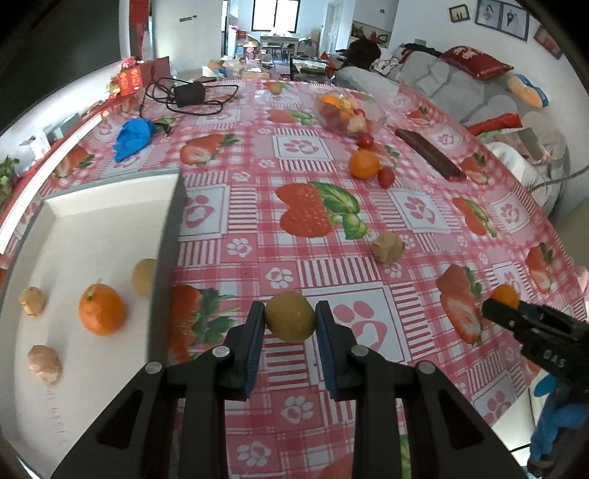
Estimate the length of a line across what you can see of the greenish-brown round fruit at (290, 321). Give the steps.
Real size ≈ 2.6 cm
Endpoints: (290, 291), (290, 342)
Size in pixels = 342 - 291 = 51 px
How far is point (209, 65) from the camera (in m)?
0.769
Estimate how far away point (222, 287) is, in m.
0.155
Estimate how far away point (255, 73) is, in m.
0.724
